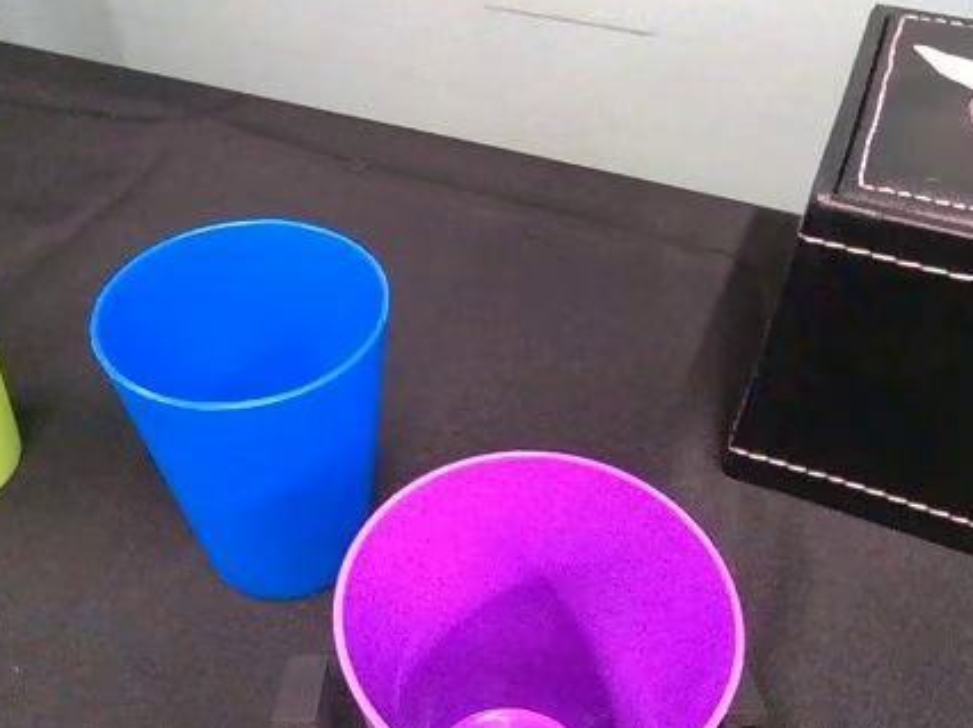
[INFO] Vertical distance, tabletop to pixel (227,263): 7.2 cm
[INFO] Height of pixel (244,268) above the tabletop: 7.0 cm
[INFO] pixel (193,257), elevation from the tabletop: 7.6 cm
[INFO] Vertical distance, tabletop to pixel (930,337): 6.7 cm
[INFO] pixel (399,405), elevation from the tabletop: 0.0 cm
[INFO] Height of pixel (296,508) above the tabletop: 4.3 cm
